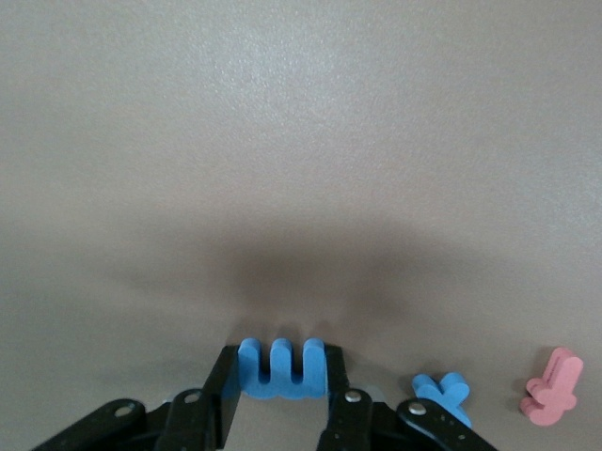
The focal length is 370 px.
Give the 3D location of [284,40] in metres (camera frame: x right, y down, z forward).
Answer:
(-0.007, -0.070, 0.135)

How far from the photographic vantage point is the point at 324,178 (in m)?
0.144

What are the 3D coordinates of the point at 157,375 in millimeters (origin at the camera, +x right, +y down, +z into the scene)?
(-64, 64, 158)

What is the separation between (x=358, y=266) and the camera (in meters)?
0.150

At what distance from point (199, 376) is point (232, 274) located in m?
0.049

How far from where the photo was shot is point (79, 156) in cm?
14.2

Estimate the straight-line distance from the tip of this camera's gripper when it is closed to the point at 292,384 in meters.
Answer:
0.015

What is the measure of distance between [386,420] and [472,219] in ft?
0.275

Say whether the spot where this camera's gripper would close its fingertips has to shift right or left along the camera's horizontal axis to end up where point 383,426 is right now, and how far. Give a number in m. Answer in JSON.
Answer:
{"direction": "right", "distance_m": 0.034}

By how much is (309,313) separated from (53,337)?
110 mm

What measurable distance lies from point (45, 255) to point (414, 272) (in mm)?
152

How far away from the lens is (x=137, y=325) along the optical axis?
0.154m

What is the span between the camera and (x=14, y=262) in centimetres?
14.9

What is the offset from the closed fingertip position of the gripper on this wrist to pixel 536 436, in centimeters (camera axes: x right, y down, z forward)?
(11.6, 3.2, 0.0)

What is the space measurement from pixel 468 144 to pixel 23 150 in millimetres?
174

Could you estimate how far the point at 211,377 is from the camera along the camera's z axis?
133 millimetres

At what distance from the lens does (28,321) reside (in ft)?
0.503

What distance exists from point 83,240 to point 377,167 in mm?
122

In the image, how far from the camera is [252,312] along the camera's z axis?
15.3 centimetres

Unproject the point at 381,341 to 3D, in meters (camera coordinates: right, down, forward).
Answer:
(0.033, 0.048, 0.156)

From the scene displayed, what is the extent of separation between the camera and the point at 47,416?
0.528ft

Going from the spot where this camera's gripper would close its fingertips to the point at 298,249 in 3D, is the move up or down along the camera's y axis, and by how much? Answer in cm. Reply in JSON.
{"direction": "up", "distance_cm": 5.4}
